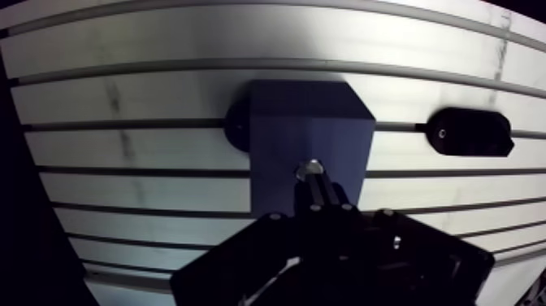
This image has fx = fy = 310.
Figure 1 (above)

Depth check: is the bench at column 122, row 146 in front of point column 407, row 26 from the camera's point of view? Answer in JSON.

{"result": false}

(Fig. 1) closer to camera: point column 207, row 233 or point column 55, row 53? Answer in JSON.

{"result": "point column 55, row 53"}

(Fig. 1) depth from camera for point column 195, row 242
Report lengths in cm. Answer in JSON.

{"result_cm": 32.8}

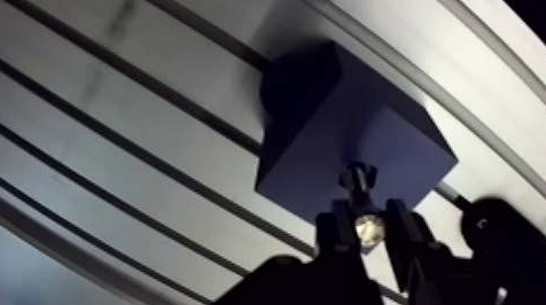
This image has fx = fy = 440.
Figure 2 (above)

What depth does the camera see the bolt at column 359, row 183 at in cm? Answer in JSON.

{"result_cm": 19.5}

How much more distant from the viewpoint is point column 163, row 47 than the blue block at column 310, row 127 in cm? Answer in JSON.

{"result_cm": 5.8}

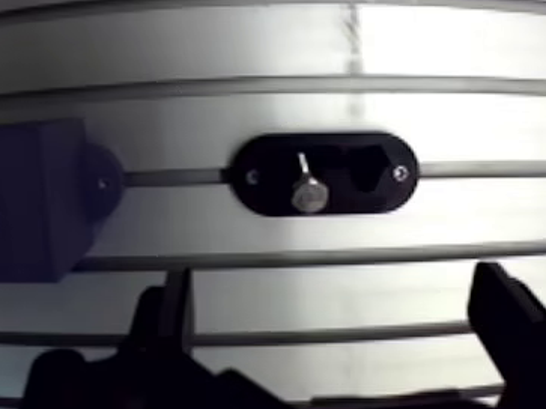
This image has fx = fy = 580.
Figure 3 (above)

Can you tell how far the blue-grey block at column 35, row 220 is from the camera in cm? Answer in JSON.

{"result_cm": 25.3}

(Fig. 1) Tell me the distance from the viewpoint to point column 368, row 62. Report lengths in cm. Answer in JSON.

{"result_cm": 22.8}

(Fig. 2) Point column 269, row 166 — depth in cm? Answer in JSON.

{"result_cm": 22.3}

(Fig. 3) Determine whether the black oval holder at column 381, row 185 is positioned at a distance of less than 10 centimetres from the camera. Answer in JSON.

{"result": false}

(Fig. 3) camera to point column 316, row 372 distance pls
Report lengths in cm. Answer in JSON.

{"result_cm": 35.1}

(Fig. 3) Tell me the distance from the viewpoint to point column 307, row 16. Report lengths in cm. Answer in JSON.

{"result_cm": 30.7}

